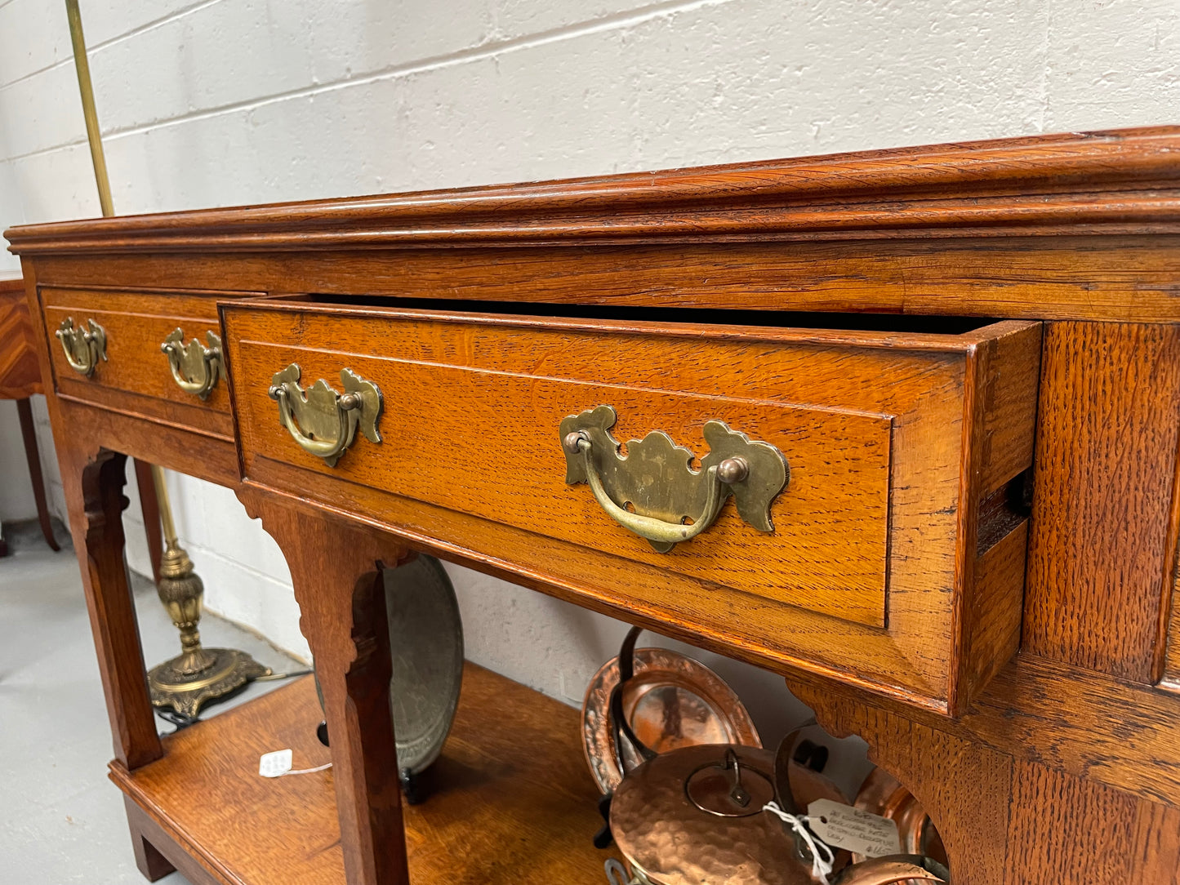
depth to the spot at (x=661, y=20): 117 cm
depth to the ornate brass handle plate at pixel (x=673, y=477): 67 cm
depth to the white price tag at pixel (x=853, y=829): 97 cm
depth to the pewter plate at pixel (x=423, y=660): 138 cm
